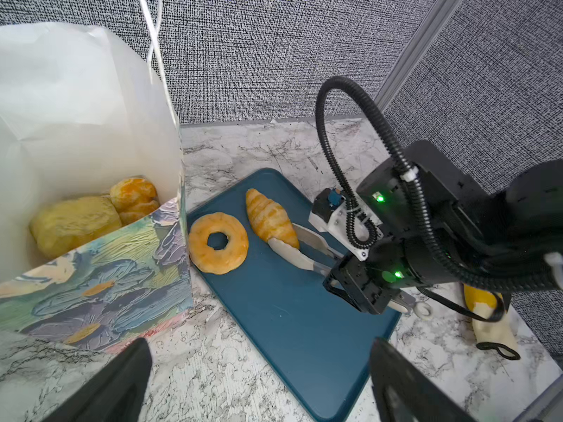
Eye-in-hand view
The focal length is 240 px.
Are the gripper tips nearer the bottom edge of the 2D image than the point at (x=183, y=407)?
no
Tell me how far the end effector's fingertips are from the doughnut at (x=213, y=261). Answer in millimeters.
292 mm
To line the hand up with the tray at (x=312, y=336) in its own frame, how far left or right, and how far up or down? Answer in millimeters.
right by 90 mm, then down by 242 mm
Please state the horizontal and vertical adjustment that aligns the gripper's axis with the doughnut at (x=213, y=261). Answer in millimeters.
left by 66 mm, then down by 142 mm
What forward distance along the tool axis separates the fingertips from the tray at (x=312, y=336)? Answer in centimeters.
19.4 cm
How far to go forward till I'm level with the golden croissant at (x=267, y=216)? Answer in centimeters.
30.7 cm
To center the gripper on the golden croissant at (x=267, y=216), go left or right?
right
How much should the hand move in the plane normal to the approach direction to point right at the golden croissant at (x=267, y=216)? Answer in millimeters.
right by 22 mm, then down by 97 mm
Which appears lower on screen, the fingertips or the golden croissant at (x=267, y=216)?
the fingertips
